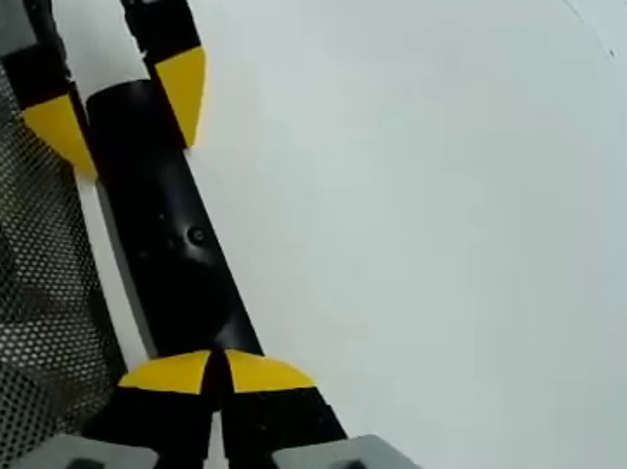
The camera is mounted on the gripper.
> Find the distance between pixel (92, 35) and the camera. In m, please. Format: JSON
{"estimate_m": 0.164}
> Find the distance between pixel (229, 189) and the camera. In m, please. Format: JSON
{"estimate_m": 0.160}
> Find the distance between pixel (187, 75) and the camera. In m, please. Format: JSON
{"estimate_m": 0.128}
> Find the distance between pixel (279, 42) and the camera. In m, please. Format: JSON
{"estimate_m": 0.190}
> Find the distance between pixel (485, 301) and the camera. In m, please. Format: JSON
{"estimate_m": 0.176}
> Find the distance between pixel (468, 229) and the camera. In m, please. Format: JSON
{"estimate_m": 0.184}
